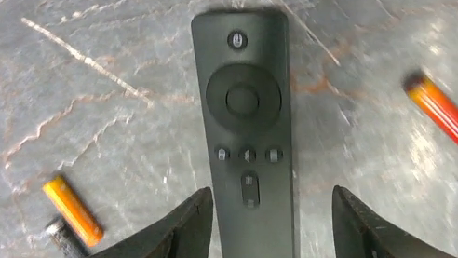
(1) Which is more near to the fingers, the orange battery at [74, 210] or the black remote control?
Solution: black remote control
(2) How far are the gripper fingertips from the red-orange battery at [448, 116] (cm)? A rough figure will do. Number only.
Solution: 8
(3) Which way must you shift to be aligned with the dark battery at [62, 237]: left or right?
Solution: left
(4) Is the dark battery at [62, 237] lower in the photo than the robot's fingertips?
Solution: yes
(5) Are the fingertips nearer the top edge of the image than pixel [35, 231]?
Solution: yes
